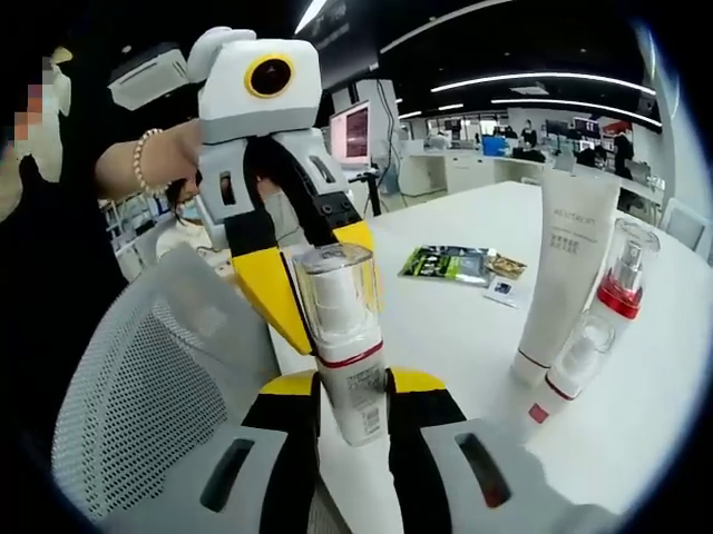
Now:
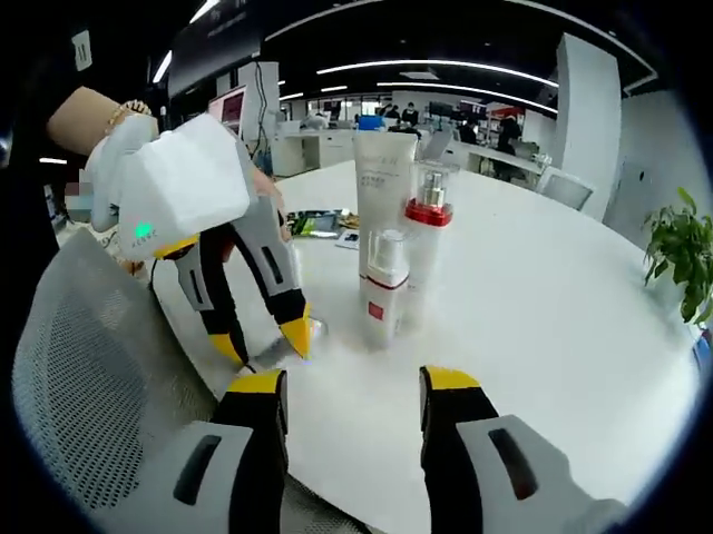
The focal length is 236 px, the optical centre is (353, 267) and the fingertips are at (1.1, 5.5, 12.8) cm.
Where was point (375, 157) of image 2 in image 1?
[570, 213]
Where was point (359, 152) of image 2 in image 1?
[550, 204]
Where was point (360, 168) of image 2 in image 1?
[550, 223]
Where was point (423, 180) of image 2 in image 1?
[622, 253]
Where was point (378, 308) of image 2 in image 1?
[542, 412]
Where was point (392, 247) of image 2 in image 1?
[589, 353]
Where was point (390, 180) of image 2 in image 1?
[585, 246]
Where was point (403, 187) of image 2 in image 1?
[599, 257]
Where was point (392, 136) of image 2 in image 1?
[590, 184]
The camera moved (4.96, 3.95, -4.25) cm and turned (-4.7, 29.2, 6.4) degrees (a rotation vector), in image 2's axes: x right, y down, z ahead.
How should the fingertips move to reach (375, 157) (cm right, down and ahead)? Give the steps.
In image 1: (570, 213)
Lens distortion: too large to triangulate
Depth by eye ≈ 19.2 cm
Right of the camera ≈ 2.0 cm
Down from the camera ≈ -9.8 cm
From the fingertips = (right, down, depth) - fingertips = (2.0, -9.8, 19.2) - (1.1, 5.5, 12.8) = (0.9, -15.3, 6.4) cm
Between the fingers? no
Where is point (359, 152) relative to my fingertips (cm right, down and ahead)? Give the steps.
In image 1: (550, 204)
Lens distortion: too large to triangulate
Depth by eye ≈ 19.8 cm
Right of the camera ≈ 0.6 cm
Down from the camera ≈ -10.5 cm
From the fingertips = (right, down, depth) - fingertips = (0.6, -10.5, 19.8) - (1.1, 5.5, 12.8) = (-0.5, -16.0, 7.0) cm
Between the fingers? no
